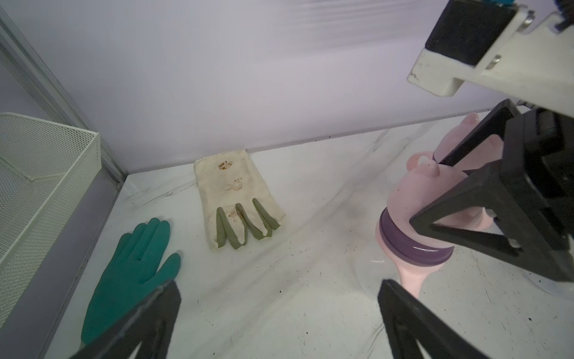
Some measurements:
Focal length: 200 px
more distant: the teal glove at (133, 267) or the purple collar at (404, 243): teal glove
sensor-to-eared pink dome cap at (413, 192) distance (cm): 18.3
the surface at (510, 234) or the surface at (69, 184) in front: surface at (510, 234)
